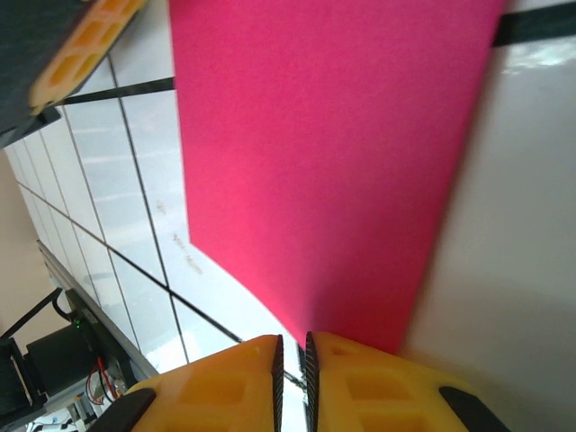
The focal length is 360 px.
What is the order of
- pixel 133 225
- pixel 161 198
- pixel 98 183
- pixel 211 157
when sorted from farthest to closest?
1. pixel 98 183
2. pixel 133 225
3. pixel 161 198
4. pixel 211 157

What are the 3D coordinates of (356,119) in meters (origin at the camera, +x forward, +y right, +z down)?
(0.072, 0.014, -0.020)

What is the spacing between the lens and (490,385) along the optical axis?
2.73 inches

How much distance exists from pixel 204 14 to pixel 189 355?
0.569 feet

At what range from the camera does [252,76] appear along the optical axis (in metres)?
0.090

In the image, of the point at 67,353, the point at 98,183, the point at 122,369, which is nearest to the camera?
the point at 98,183

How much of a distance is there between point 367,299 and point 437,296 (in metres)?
0.018

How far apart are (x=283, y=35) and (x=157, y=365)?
26.3 centimetres

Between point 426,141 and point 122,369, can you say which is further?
point 122,369

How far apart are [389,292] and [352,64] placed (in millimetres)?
49

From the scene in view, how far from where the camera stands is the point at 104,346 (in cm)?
37.0

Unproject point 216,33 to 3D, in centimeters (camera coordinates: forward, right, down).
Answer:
(9.4, -1.9, -5.0)

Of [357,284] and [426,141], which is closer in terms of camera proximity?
[426,141]

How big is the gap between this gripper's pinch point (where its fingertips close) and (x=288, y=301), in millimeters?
20

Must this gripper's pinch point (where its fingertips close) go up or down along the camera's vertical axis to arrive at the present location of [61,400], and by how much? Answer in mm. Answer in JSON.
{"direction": "down", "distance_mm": 154}

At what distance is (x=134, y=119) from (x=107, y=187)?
0.077 m

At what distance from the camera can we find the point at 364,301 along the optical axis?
0.087m

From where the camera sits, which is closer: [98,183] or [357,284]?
[357,284]

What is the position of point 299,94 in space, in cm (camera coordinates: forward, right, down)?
(8.1, 0.3, -2.9)

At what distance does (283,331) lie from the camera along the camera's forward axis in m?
0.119

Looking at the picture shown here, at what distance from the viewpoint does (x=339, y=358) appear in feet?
0.244

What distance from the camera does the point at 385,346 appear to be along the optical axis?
0.283 feet

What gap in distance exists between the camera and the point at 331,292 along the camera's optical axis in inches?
3.73

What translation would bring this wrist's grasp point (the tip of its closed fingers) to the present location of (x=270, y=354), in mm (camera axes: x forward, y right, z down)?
(-16, -6, -5)

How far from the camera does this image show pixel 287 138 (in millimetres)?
88

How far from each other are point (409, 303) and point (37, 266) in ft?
2.390

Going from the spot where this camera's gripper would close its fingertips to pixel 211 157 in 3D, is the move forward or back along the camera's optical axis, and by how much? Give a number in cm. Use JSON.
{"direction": "forward", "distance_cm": 2.4}
